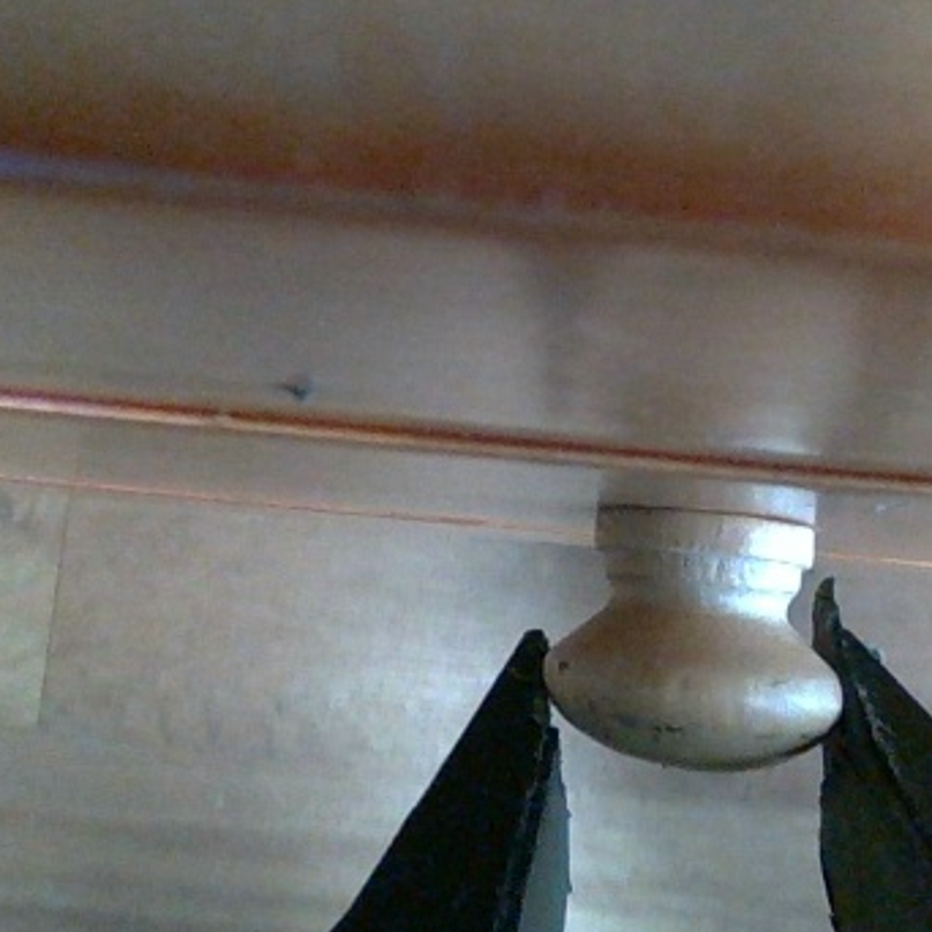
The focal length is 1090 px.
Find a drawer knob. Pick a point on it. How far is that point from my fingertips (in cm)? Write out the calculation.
Where the fingertips would meet: pixel (656, 663), depth ≈ 10.0 cm
Drawer knob: pixel (690, 663), depth ≈ 8.2 cm
Forward = object depth - fingertip depth = 8.2 - 10.0 = -1.8 cm
Right of the fingertips ≈ 0.1 cm
Down from the fingertips ≈ -0.4 cm
Distance = √(forward² + right² + down²) = √((-1.8)² + 0.1² + (-0.4)²) = 1.8 cm
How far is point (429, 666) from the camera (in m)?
0.41
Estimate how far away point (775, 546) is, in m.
0.09
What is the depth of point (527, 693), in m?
0.09
